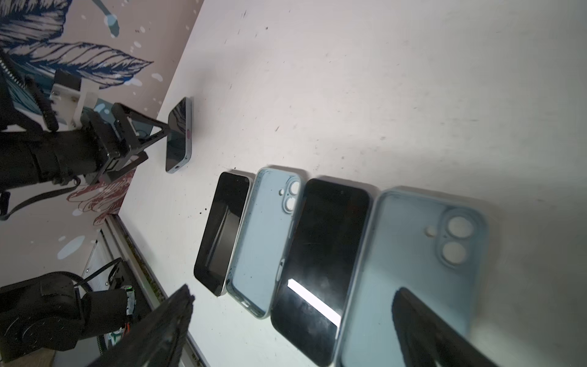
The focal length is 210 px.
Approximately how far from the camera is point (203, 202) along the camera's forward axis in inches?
13.10

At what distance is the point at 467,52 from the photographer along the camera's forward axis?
6.85 inches

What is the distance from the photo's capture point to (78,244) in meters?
0.54

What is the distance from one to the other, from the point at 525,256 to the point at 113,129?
439mm

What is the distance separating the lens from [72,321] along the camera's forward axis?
0.29 metres

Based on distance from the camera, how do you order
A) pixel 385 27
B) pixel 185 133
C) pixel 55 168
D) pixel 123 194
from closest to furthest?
pixel 385 27 → pixel 55 168 → pixel 185 133 → pixel 123 194

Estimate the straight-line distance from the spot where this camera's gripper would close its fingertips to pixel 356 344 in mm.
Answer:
117

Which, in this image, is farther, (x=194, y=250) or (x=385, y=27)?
(x=194, y=250)

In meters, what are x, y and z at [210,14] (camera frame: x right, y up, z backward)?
(-0.201, 0.380, -0.504)

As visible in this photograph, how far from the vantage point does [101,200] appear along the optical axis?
553mm

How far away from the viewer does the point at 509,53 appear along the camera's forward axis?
6.22 inches

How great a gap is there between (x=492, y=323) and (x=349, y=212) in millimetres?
111

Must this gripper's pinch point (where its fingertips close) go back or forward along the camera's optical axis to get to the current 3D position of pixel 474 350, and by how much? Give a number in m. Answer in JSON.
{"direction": "back", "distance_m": 0.033}

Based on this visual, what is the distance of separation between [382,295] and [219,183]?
24.0 centimetres

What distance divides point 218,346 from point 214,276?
74 millimetres

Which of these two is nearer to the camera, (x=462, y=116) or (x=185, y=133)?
(x=462, y=116)

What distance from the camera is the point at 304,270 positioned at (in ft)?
0.66

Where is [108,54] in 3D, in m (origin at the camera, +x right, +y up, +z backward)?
(-0.443, 0.282, -0.494)

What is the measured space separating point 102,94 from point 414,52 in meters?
0.66

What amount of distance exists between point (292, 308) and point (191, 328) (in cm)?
17.4

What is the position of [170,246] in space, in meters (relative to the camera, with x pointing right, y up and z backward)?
(-0.211, -0.108, -0.356)

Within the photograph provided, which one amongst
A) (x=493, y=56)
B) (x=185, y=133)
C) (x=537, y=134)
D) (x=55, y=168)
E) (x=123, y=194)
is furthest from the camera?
(x=123, y=194)

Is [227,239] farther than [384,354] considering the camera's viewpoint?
Yes

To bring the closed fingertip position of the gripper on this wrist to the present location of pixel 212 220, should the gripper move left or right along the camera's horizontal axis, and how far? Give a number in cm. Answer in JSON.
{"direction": "left", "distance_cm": 11.4}

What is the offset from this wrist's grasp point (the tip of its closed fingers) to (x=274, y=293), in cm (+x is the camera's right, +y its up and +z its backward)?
(-1.8, -6.1, -12.2)

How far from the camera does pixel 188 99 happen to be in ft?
1.45

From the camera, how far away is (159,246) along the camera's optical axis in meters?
0.38
